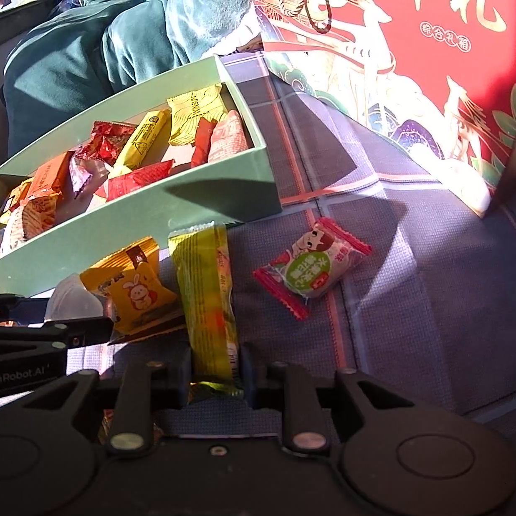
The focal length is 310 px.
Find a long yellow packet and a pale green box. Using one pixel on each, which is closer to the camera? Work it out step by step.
Long yellow packet: pixel (198, 249), depth ~ 14.2 cm
Pale green box: pixel (236, 189), depth ~ 19.6 cm
Compare the depths: 14.2 < 19.6
Closer: long yellow packet
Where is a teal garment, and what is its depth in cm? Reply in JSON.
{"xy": [101, 48], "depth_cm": 53.6}
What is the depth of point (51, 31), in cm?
50.8
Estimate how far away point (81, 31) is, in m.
0.519
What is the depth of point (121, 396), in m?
0.073
